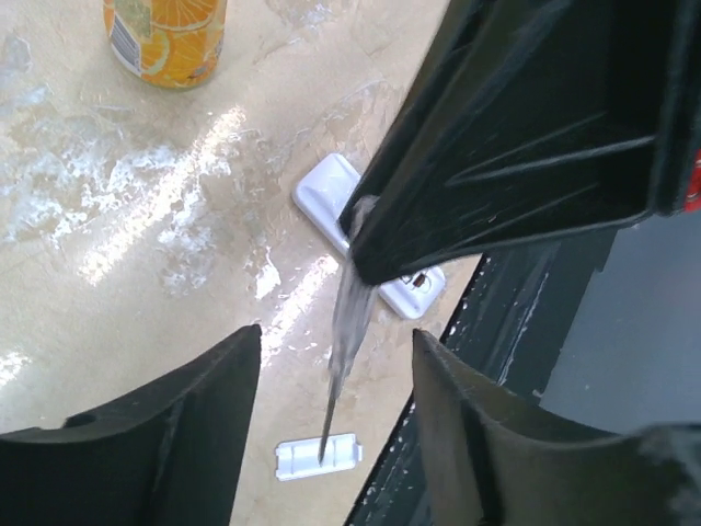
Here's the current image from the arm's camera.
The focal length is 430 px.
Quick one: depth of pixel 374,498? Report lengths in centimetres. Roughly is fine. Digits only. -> 30
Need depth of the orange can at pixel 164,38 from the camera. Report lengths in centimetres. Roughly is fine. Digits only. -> 22
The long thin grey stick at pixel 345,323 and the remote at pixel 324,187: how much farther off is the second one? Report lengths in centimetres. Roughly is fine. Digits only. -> 15
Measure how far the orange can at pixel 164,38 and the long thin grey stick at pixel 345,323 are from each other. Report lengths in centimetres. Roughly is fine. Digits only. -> 19
